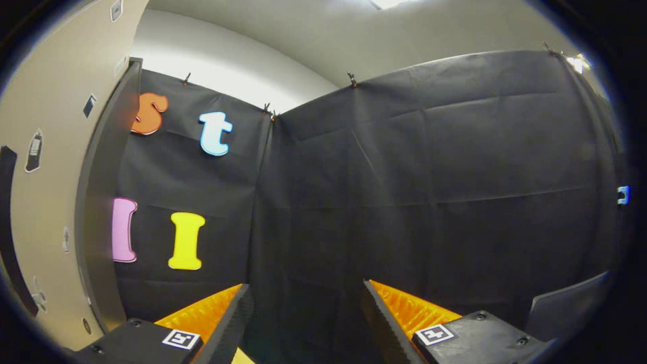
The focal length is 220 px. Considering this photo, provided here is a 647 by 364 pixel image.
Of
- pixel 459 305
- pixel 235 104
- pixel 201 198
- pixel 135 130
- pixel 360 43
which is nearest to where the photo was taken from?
pixel 459 305

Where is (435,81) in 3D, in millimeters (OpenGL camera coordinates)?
(441, 437, -681)

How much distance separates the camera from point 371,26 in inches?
54.81

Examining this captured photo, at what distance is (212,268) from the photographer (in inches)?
34.47

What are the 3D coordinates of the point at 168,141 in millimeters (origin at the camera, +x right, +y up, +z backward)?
(-697, 216, -793)

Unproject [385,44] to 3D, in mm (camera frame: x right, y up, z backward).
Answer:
(614, 1444, -1592)

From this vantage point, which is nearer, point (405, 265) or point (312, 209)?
point (405, 265)

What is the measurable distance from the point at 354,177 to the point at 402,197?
0.21 meters

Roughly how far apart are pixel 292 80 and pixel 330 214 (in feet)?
5.42

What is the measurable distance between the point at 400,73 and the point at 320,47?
139.0 cm

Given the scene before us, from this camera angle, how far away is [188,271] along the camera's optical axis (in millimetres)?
779

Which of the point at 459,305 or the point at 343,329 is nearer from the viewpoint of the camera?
the point at 459,305

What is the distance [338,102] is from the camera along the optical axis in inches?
37.99

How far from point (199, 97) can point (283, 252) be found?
992 millimetres

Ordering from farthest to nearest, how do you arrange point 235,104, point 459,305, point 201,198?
point 235,104 → point 201,198 → point 459,305

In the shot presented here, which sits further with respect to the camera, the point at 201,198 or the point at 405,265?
the point at 201,198

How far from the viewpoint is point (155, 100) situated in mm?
720

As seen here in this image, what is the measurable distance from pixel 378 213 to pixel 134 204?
3.163 feet

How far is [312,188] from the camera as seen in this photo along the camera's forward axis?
931 mm

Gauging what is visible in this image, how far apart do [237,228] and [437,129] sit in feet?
3.34

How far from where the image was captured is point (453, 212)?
57.0cm

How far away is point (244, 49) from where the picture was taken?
57.60 inches

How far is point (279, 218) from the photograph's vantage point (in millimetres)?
1014
